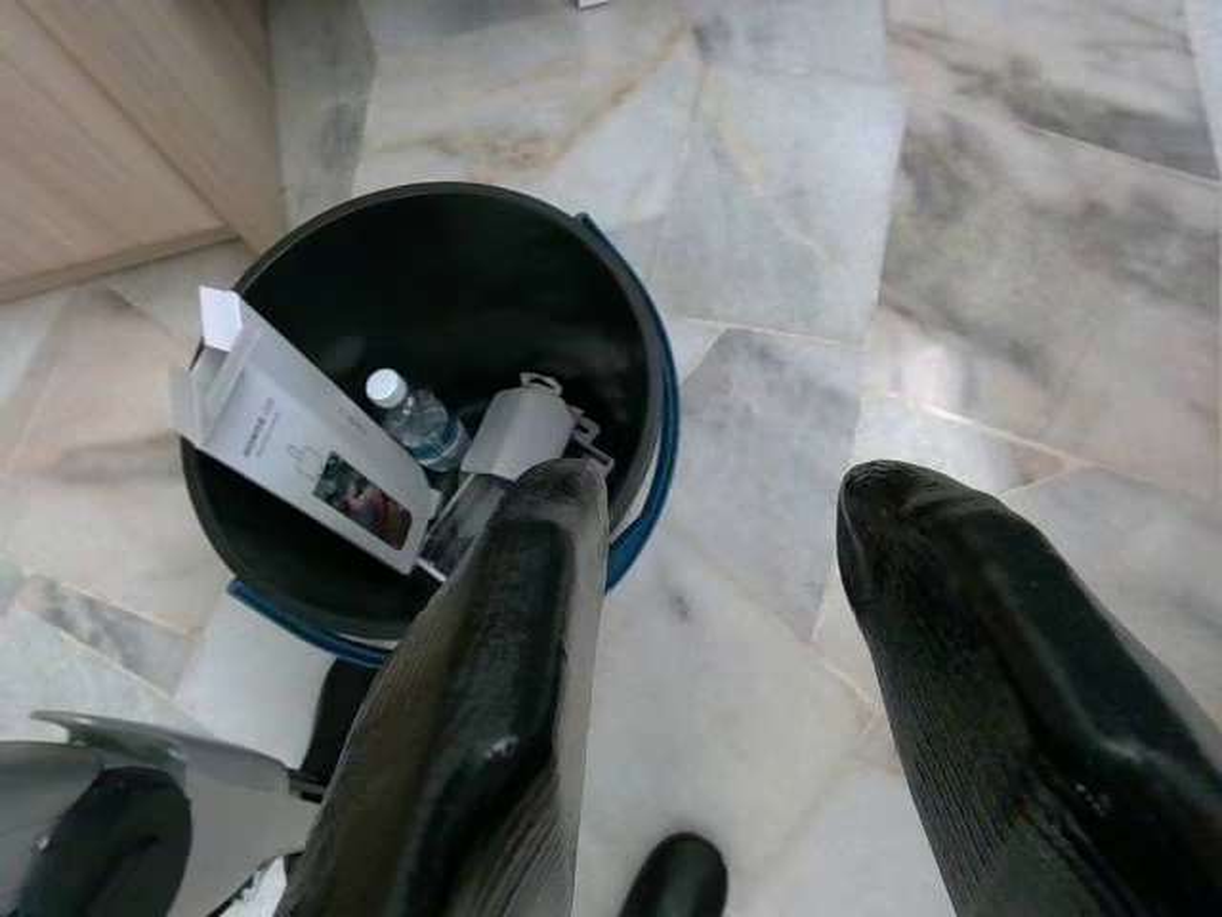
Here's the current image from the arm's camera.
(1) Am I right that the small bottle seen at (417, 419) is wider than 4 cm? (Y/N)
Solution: Y
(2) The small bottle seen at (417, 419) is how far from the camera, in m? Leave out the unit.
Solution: 0.665
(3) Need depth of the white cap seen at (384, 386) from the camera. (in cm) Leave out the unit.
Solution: 62.7
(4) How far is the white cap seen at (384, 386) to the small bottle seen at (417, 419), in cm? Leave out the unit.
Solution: 4.9
